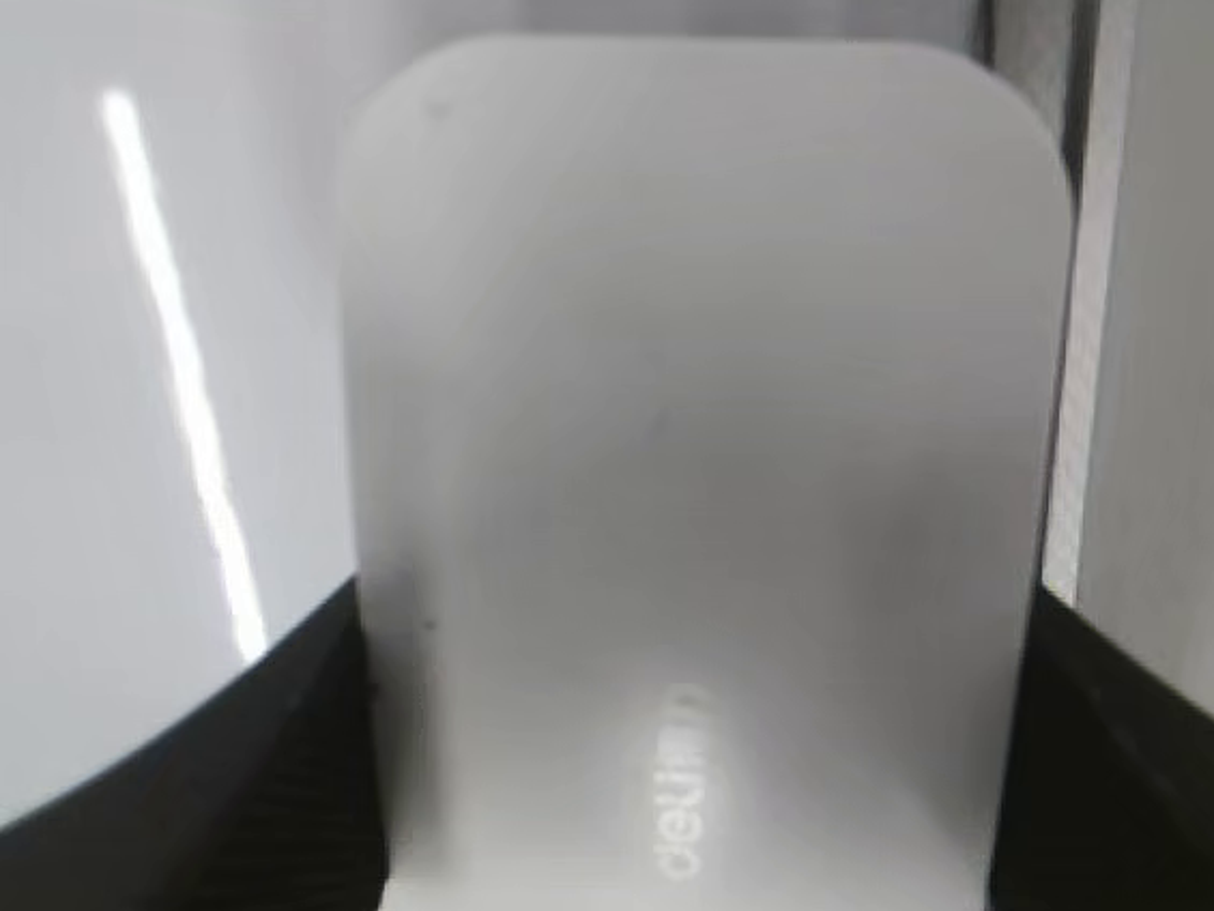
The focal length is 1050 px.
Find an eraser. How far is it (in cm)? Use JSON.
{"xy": [688, 422], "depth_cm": 9.0}
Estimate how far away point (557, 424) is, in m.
0.090
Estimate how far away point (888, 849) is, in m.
0.103
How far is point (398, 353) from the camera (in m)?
0.089
